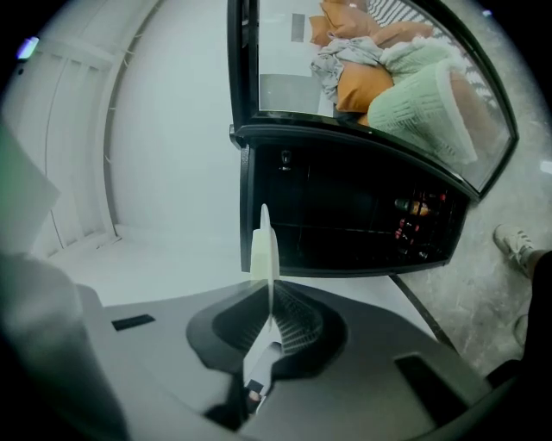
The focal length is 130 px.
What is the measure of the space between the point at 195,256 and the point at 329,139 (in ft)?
3.354

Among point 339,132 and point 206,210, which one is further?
point 206,210

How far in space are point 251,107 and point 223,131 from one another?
0.596 m

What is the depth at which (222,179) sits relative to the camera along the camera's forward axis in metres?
0.717

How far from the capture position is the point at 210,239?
0.844 metres

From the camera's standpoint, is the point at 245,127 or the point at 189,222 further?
the point at 189,222

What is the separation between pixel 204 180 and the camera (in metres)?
0.722

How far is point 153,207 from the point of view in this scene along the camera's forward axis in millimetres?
793

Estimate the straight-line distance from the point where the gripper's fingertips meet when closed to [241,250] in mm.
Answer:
241

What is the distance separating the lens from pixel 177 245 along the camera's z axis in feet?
2.857

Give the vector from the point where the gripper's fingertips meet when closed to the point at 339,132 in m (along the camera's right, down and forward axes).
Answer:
(0.121, -0.207, 0.087)

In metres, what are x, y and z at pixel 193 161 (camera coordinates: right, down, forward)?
(-0.501, -0.351, 0.687)

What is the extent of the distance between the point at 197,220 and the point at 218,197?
0.235 metres

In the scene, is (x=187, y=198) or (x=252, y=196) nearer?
(x=252, y=196)

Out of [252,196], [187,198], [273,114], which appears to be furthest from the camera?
[187,198]

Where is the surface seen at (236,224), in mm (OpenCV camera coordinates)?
(-243, 37, 800)

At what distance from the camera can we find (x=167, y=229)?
0.843 meters

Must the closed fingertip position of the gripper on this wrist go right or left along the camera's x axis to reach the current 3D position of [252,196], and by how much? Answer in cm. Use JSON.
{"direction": "left", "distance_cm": 4.6}

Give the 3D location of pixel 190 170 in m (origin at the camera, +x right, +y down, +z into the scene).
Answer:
(-0.532, -0.303, 0.704)

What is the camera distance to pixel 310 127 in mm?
195

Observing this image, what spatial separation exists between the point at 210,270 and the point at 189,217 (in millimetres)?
382

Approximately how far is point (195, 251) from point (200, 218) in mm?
274

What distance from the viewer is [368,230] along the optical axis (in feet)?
1.958

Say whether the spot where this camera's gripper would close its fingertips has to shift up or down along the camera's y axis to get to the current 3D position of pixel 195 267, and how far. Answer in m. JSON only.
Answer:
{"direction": "down", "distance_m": 0.274}

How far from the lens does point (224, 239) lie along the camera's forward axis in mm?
837

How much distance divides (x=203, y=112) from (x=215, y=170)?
379 mm

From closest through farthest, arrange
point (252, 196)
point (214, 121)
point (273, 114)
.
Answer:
point (273, 114) < point (252, 196) < point (214, 121)
